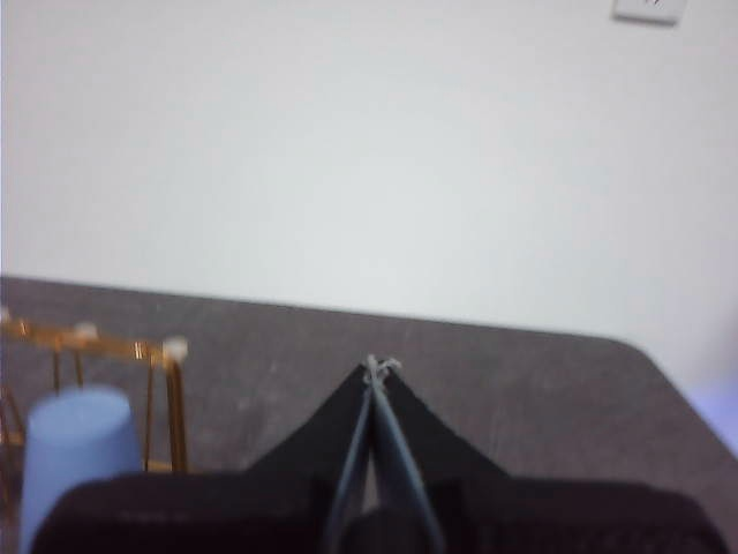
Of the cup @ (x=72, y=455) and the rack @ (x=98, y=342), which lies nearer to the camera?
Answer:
the cup
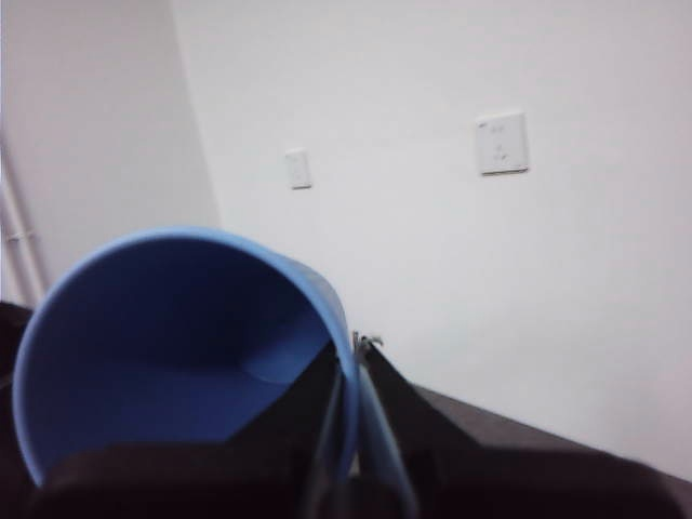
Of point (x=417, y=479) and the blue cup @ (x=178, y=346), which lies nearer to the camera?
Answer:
point (x=417, y=479)
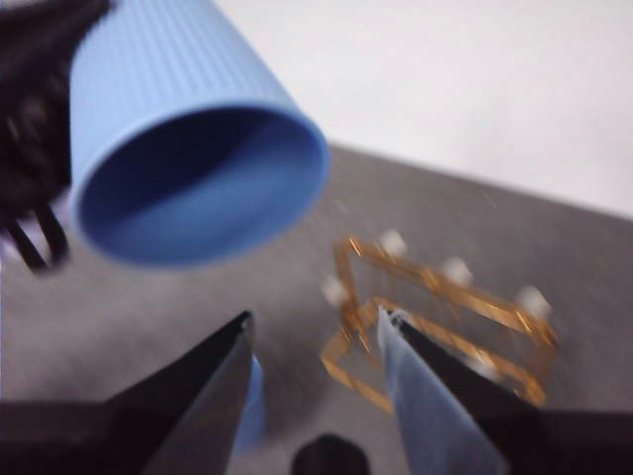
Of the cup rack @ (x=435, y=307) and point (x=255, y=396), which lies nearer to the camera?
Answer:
point (x=255, y=396)
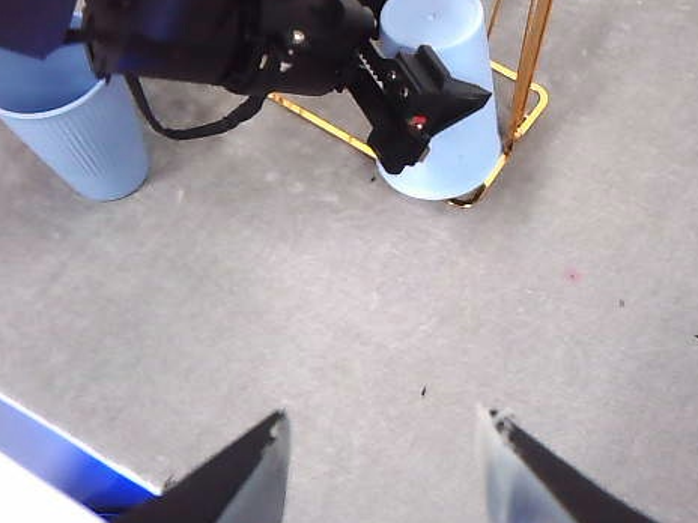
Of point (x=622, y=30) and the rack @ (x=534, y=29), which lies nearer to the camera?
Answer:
the rack @ (x=534, y=29)
